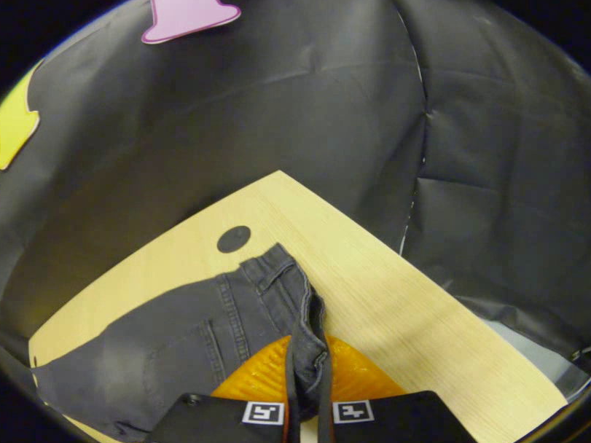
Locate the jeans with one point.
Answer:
[180, 346]

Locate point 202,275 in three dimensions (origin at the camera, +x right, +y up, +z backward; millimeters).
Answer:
(-113, -72, -258)

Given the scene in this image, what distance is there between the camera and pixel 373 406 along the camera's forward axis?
5.2 cm

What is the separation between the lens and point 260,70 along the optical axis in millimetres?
301

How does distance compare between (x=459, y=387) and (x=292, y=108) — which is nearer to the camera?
(x=459, y=387)

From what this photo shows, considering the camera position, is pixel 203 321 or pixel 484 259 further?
pixel 484 259

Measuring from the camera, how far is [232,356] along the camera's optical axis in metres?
0.157

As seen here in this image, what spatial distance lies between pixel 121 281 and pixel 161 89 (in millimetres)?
365

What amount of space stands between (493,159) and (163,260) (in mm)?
734

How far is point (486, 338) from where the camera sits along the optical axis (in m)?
0.098

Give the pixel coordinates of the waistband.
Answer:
[307,317]

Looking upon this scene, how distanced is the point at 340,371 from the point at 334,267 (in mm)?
125

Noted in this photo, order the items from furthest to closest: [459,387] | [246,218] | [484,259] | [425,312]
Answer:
[484,259]
[246,218]
[425,312]
[459,387]

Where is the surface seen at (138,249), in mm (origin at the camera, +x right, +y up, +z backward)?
(-310, -54, -380)

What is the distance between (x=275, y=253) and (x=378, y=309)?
0.127m

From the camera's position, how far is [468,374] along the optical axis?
84mm

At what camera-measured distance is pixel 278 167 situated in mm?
411

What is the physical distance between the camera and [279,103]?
0.345m

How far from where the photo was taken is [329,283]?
0.628 ft
